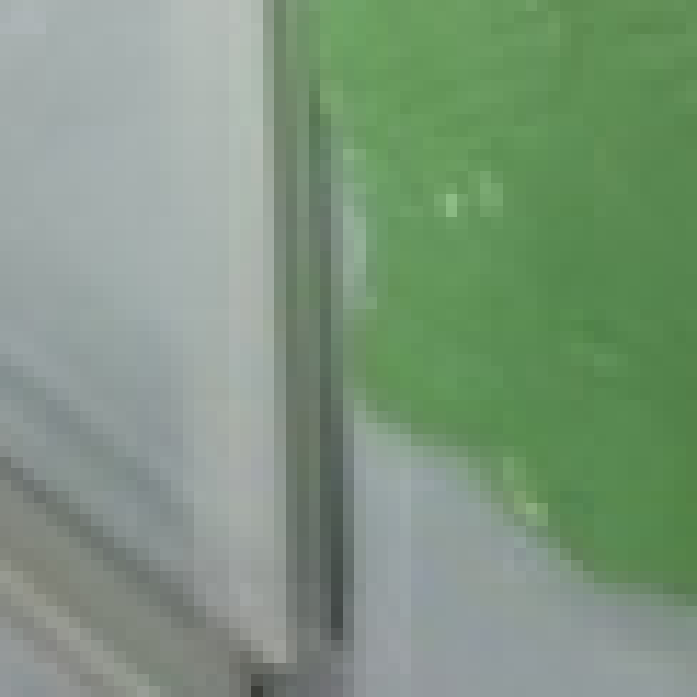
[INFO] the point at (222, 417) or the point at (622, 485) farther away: point at (222, 417)
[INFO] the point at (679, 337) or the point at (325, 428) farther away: point at (325, 428)
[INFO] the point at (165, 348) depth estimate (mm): 166
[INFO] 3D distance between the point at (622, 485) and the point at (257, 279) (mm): 37
